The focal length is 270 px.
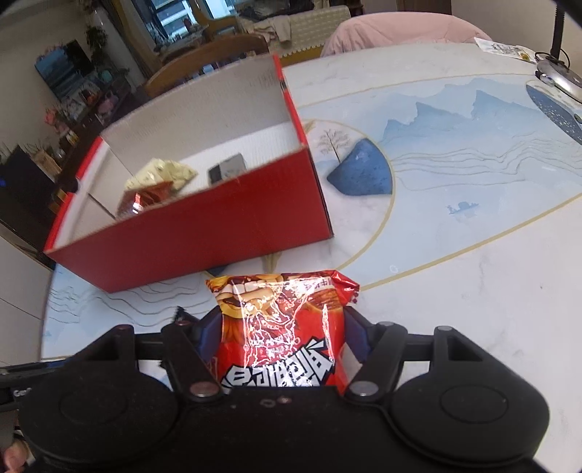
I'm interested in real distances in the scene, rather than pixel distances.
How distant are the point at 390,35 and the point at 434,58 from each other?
0.238 meters

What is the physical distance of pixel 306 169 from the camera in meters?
0.166

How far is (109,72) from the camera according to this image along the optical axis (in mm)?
2806

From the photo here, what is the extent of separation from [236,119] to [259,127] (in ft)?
0.113

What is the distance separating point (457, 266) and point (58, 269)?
576 mm

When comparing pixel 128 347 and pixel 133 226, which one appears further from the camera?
pixel 133 226

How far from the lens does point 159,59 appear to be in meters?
2.387

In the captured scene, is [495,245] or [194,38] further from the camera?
[194,38]

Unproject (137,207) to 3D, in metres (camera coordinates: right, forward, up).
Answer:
(-0.163, 0.265, 0.044)

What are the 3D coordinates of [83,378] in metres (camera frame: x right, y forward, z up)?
(-0.051, 0.049, -0.033)

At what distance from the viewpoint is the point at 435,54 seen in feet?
1.251

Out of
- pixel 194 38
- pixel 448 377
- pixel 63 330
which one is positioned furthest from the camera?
pixel 194 38

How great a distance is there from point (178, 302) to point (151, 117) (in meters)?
0.252

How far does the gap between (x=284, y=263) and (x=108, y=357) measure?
0.184 meters

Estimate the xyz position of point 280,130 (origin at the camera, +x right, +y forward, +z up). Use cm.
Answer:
(-0.7, 34.4, 15.9)

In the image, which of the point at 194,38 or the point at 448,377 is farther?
the point at 194,38

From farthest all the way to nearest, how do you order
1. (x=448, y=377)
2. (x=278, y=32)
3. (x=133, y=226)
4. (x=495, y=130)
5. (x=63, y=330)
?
1. (x=278, y=32)
2. (x=63, y=330)
3. (x=495, y=130)
4. (x=133, y=226)
5. (x=448, y=377)

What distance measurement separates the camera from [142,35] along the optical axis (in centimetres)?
293.0

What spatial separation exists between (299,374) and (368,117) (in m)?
0.322

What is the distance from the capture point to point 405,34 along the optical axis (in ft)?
1.631

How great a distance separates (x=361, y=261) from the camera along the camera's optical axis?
0.737 ft

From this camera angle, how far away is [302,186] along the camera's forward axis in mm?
177

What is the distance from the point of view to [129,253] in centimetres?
21.4
